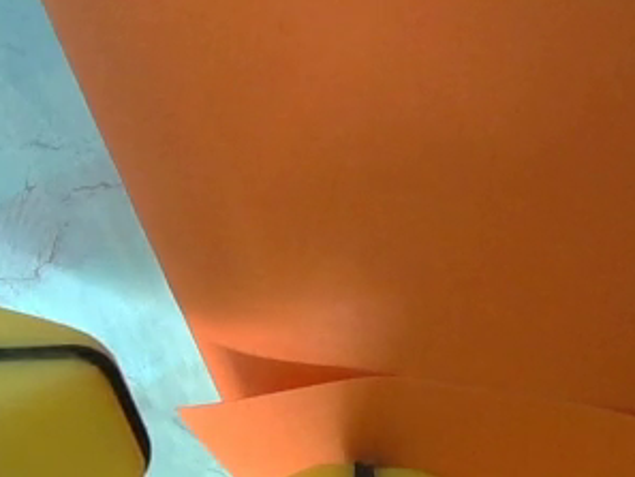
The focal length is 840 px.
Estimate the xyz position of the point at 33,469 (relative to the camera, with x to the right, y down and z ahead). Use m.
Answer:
(-0.024, 0.019, 0.072)

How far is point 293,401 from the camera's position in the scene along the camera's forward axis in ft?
0.314

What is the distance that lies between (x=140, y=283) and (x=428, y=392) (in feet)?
0.160

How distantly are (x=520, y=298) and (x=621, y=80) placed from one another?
0.068 feet

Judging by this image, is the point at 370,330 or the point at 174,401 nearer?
the point at 370,330

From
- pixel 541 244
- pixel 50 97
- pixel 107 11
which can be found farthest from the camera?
pixel 50 97

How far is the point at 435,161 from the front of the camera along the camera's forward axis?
66mm

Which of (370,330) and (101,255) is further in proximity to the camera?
(101,255)

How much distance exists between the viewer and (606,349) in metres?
0.062

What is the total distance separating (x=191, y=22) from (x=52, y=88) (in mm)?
35

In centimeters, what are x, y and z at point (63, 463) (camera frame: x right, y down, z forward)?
(-2.2, 1.9, 7.5)

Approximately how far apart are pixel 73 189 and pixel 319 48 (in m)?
0.056

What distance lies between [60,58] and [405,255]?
0.052 m

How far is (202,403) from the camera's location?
11.7 cm

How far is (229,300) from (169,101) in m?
0.024

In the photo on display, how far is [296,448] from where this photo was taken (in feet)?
0.325

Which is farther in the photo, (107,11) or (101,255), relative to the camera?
(101,255)

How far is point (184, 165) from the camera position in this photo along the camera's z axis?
90 millimetres

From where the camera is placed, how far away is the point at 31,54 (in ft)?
0.345

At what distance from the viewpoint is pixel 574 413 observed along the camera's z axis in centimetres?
6.6

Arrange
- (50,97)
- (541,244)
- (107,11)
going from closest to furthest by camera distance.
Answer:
(541,244) < (107,11) < (50,97)

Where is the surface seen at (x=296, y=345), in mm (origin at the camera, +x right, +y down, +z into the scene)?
(-2, 11, 92)

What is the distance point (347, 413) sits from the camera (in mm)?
89
